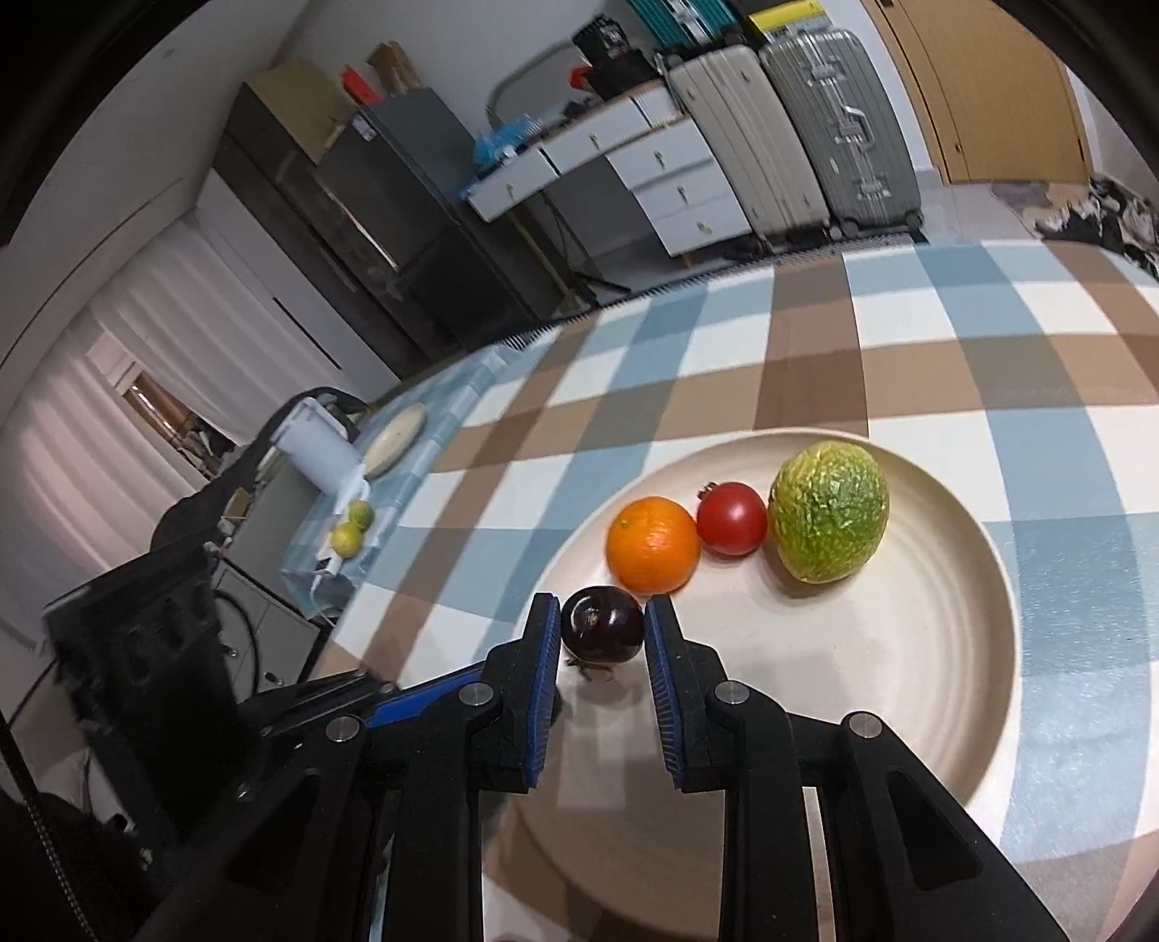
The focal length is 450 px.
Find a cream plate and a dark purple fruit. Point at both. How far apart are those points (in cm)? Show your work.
Cream plate: at (915, 639), depth ≈ 12.1 cm
Dark purple fruit: at (601, 616), depth ≈ 11.5 cm
Difference across the image ≈ 11.0 cm
Depth difference = 12.1 - 11.5 = 0.6 cm
Straight-line distance = sqrt(difference across the image^2 + depth difference^2) = sqrt(11.0^2 + 0.6^2) = 11.0 cm
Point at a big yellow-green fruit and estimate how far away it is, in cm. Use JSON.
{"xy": [831, 495], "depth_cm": 13.3}
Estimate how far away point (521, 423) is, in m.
0.392
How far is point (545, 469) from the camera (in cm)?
32.2
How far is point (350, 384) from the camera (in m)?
2.984
